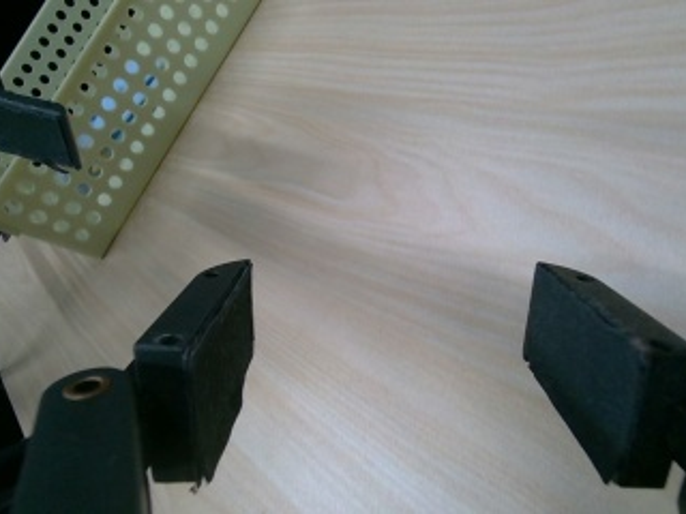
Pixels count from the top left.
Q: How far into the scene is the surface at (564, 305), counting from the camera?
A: The camera is 76 millimeters from the surface at (564, 305).
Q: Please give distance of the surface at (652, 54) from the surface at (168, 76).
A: Around 298 millimeters, point to point.
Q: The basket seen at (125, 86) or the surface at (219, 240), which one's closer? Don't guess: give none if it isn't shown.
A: The surface at (219, 240) is closer to the camera.
